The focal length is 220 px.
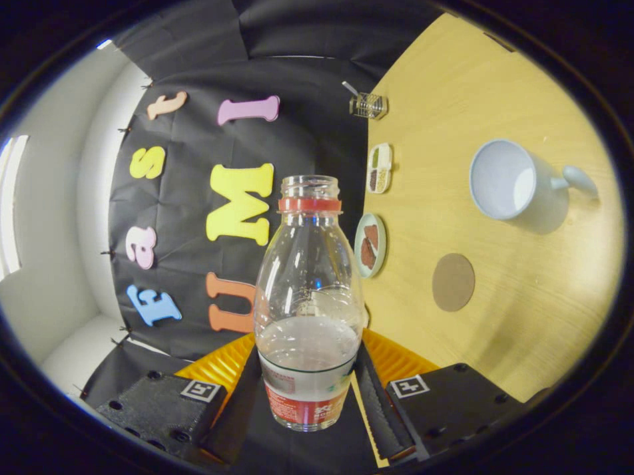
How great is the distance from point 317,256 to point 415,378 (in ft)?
0.25

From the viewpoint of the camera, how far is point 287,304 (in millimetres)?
90

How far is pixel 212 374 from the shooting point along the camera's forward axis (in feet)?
0.24

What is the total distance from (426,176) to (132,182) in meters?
1.31

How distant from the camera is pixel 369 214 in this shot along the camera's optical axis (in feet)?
2.16

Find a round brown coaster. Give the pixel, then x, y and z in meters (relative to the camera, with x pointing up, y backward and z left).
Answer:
(453, 282), at (-0.075, -0.278, -0.208)

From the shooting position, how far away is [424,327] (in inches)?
12.89

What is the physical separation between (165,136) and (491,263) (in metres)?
1.32

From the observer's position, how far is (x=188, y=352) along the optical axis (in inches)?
34.69

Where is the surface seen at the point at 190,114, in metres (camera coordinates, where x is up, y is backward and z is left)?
(0.720, -0.784, 0.618)

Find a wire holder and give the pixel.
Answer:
(368,105)

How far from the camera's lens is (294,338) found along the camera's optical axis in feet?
0.29

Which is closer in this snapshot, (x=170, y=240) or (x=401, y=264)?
(x=401, y=264)

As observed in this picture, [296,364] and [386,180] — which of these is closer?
[296,364]

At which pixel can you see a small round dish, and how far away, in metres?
(370,245), 0.636 metres

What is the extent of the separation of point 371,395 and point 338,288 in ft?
0.20

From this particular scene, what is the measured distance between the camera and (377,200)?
0.67 m

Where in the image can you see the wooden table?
(511, 350)

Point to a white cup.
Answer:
(501, 180)

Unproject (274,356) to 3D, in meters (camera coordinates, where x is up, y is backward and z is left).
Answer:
(-0.066, -0.089, 0.020)

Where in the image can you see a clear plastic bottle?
[308,277]

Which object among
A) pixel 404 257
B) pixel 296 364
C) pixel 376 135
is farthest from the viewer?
pixel 376 135

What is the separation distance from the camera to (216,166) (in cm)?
82.3
